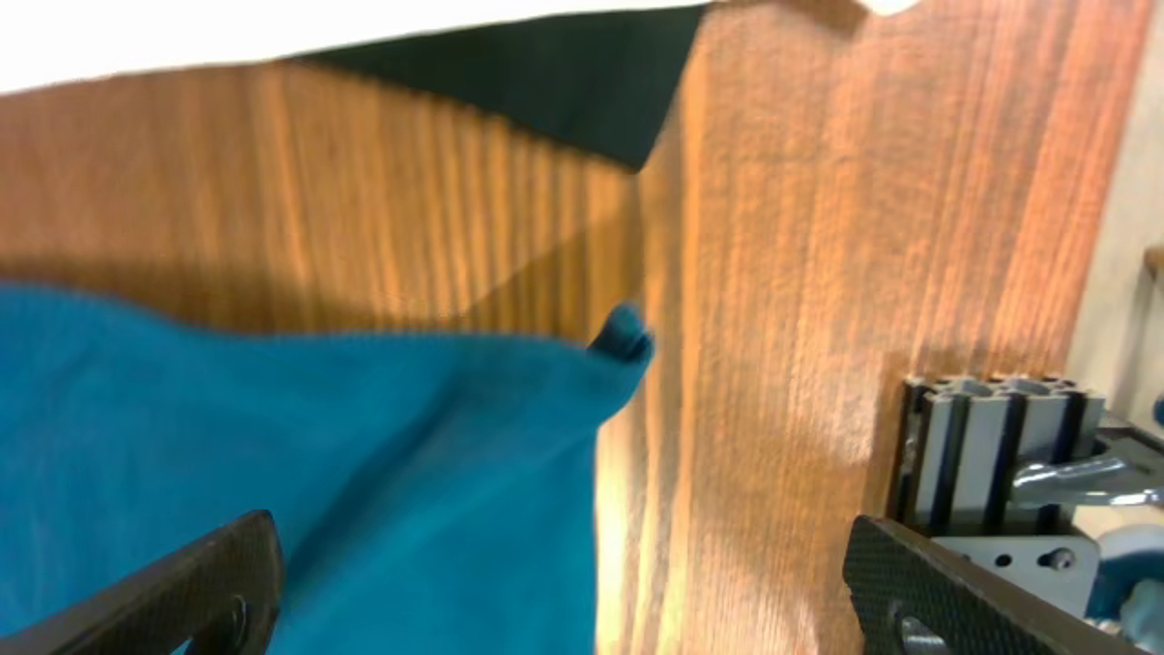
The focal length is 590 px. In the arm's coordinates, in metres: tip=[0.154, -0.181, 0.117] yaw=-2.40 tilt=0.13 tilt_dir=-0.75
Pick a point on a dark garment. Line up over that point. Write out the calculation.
Dark garment: at (575, 71)
Going straight down, the gripper lands at: (581, 353)
Error right in the picture ≈ -0.003 m
Error up in the picture ≈ 0.083 m
Picture right, in the arm's axes = (cos(yaw), sin(yaw)) = (cos(-2.40), sin(-2.40)) = (-0.737, -0.675)
Picture up, in the arm's axes = (-sin(yaw), cos(yaw)) = (0.675, -0.737)
Move = error right × picture right + error up × picture up = -0.003 × (-0.737, -0.675) + 0.083 × (0.675, -0.737) = (0.058, -0.059) m
Target = tip + move = (0.154, -0.181) + (0.058, -0.059) = (0.212, -0.240) m
Length of the move = √(0.058² + (-0.059)²) = 0.083 m
Lined up before moving (within 0.02 m)? 0.083 ≥ 0.02, so no
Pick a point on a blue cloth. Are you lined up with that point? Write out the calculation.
Blue cloth: at (406, 439)
Going straight down, the gripper lands at: (581, 353)
Error right in the picture ≈ -0.067 m
Error up in the picture ≈ -0.048 m
Picture right, in the arm's axes = (cos(yaw), sin(yaw)) = (cos(-2.40), sin(-2.40)) = (-0.737, -0.675)
Picture up, in the arm's axes = (-sin(yaw), cos(yaw)) = (0.675, -0.737)
Move = error right × picture right + error up × picture up = -0.067 × (-0.737, -0.675) + (-0.048) × (0.675, -0.737) = (0.017, 0.081) m
Target = tip + move = (0.154, -0.181) + (0.017, 0.081) = (0.171, -0.100) m
Length of the move = √(0.017² + 0.081²) = 0.083 m
Lined up (within 0.02 m)? 0.083 ≥ 0.02, so no
